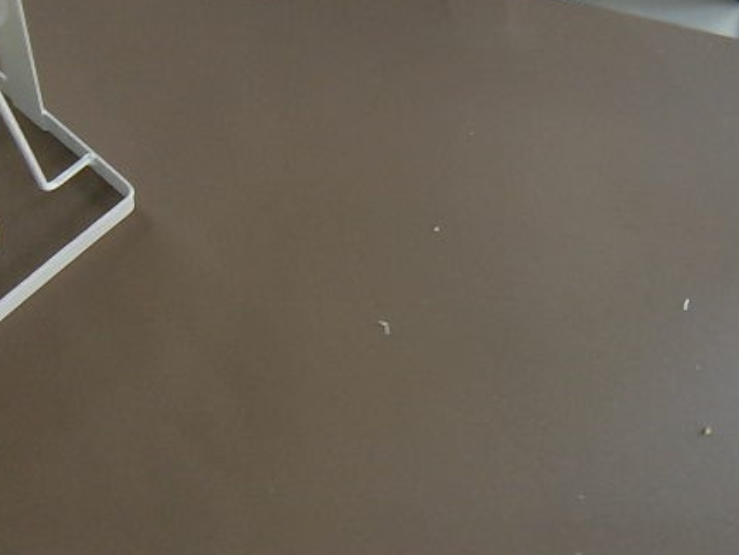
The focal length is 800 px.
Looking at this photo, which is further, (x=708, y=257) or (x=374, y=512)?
(x=708, y=257)

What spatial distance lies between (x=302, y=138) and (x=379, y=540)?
20.0 centimetres

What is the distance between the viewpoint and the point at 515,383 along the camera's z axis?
391mm

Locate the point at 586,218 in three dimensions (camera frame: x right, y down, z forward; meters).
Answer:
(0.120, -0.033, 0.442)

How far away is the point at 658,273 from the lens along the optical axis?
441 millimetres

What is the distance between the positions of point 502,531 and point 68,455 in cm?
19.0

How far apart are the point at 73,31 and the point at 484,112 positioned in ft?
0.717

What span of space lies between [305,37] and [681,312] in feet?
0.834

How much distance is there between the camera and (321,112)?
42.1 cm

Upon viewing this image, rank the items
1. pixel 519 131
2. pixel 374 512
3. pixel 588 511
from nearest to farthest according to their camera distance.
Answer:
pixel 374 512, pixel 588 511, pixel 519 131

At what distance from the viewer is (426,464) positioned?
0.363m

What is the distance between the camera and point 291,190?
39.9 cm

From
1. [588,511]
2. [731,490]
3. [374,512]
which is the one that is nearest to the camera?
[374,512]

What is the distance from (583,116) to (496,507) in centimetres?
23.6

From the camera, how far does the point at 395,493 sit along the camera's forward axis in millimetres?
354

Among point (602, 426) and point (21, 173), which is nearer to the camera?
point (21, 173)

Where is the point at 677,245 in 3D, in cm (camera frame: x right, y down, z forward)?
(17.6, -1.8, 45.2)

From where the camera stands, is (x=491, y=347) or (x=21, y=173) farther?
(x=491, y=347)

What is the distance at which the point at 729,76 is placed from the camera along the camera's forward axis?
1.699 ft

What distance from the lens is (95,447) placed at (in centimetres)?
32.9

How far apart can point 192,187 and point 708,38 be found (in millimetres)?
359

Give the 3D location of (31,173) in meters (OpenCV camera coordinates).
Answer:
(-0.151, -0.047, 0.365)

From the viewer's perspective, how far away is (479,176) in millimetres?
433
